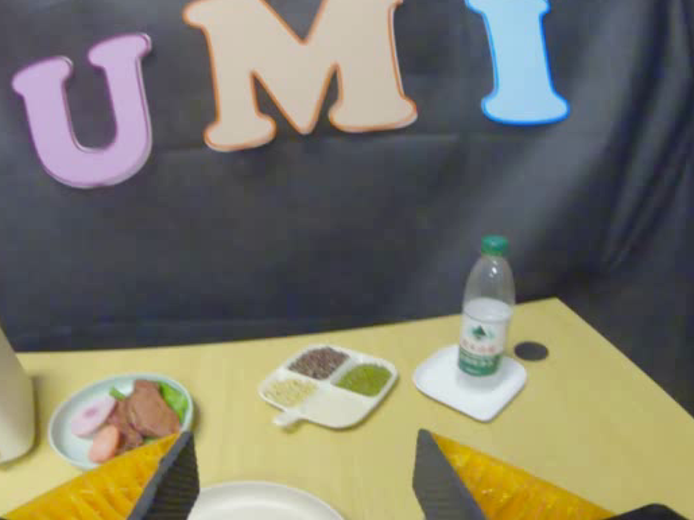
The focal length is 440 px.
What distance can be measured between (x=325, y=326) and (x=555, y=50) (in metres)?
0.670

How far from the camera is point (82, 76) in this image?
20.62 inches

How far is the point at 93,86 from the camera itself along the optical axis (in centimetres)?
53.5

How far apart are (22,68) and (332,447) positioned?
0.785m

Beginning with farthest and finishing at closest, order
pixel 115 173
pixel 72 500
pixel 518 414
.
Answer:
pixel 115 173 > pixel 518 414 > pixel 72 500

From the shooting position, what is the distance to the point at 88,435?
45.0 centimetres

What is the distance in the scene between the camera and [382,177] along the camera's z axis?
655 mm

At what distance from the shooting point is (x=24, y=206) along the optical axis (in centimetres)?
59.8

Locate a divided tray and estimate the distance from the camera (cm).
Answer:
(330,384), 57.7 cm

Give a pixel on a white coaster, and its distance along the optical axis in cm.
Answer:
(470, 384), 56.1 cm

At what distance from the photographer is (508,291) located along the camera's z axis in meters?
0.505

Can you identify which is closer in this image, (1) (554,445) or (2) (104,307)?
(1) (554,445)

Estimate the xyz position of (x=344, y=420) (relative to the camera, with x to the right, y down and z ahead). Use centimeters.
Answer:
(-0.1, 22.6, 50.9)

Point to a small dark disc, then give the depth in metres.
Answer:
(531,352), 0.633 metres

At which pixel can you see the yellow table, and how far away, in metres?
(605, 435), 0.434 metres

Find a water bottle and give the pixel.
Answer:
(485, 310)

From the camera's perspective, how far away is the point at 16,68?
0.491m

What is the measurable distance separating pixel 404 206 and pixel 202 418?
46.1 cm

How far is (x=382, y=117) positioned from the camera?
2.010 feet

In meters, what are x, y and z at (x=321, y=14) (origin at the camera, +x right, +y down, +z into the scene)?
(-0.029, -0.399, 0.533)

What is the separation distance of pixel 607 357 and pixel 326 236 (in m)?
0.498
